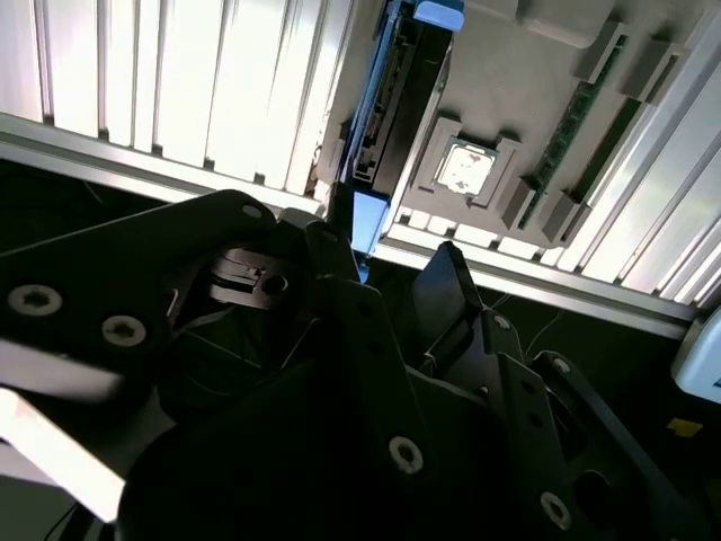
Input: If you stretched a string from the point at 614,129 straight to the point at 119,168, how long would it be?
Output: Close to 36.9 centimetres.
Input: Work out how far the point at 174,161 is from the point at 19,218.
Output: 128.2 centimetres or so.
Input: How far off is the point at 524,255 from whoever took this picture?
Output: Estimated at 37.8 centimetres.
